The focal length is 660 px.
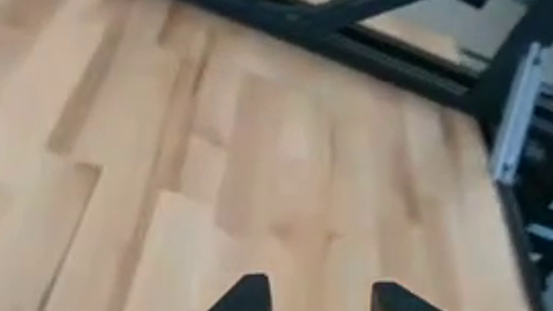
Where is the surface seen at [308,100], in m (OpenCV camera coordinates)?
(0.030, -0.052, 0.645)

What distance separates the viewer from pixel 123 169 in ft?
1.559

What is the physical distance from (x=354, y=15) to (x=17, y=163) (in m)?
0.390

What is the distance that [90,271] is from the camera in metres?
0.400

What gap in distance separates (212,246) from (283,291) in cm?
5.8

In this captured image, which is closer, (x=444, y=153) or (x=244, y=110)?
(x=244, y=110)

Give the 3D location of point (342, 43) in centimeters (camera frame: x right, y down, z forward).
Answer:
(7.1, -11.9, 71.8)

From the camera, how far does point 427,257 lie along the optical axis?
0.536 meters

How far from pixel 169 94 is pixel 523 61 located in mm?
382

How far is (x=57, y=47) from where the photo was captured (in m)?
0.552

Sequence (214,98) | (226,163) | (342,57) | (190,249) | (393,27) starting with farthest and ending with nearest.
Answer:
(393,27)
(342,57)
(214,98)
(226,163)
(190,249)

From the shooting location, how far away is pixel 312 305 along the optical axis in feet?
1.474

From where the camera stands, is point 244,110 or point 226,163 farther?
point 244,110

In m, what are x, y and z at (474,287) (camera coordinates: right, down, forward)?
(0.161, 0.108, 0.531)

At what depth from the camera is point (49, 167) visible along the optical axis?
0.450m

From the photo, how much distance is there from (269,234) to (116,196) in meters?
0.114

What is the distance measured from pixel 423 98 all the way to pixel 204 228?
37.1 centimetres

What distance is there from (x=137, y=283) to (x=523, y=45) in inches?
19.69

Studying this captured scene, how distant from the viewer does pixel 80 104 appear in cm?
51.0

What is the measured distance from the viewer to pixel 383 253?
51.9cm

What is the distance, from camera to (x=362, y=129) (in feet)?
2.119

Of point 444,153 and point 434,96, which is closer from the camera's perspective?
point 444,153

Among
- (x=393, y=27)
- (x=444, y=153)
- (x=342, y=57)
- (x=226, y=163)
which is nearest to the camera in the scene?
(x=226, y=163)
